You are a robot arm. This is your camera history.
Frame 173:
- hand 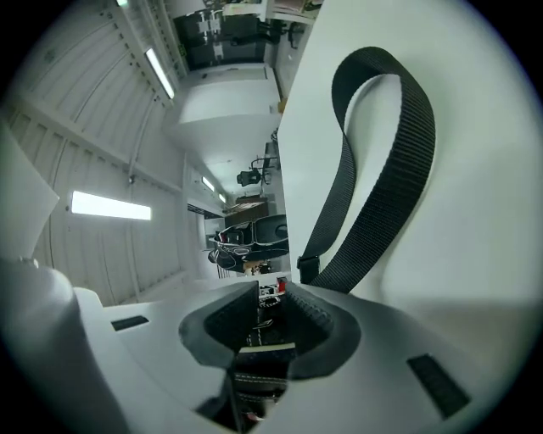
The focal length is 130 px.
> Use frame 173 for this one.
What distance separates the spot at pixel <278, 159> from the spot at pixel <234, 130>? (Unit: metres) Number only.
1.26
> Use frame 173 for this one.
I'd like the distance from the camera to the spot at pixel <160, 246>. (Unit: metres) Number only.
2.14
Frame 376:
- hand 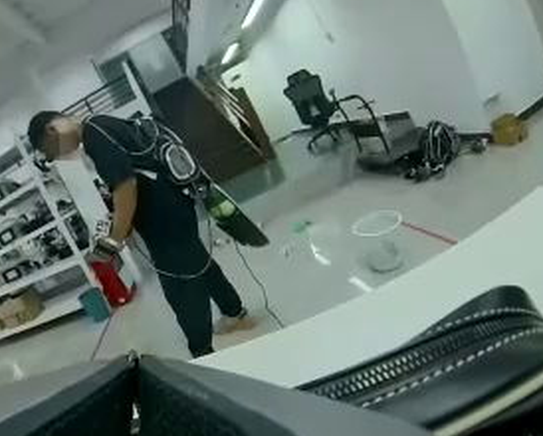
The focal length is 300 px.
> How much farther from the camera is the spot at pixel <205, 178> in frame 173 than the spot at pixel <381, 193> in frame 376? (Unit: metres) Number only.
1.13
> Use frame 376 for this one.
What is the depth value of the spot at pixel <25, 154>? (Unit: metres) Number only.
1.91
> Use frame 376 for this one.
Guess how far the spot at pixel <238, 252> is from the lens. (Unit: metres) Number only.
2.81
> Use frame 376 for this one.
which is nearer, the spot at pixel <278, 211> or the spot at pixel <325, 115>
spot at pixel <278, 211>
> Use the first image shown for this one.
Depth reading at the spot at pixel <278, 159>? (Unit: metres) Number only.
2.83
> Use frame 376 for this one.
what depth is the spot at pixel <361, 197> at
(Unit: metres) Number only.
2.90
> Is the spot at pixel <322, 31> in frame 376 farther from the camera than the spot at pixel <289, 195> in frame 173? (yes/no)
yes
